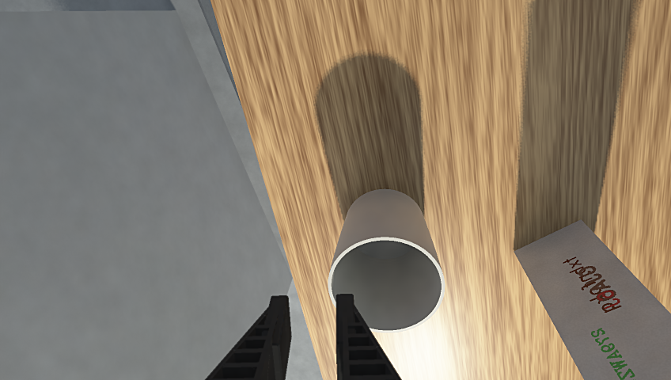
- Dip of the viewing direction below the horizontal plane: 66 degrees
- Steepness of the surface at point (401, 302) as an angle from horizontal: 87 degrees
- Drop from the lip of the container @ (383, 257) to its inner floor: 6.1 centimeters
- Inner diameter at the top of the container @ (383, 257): 5.3 centimeters
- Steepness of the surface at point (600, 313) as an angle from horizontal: 90 degrees
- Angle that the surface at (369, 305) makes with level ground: 87 degrees
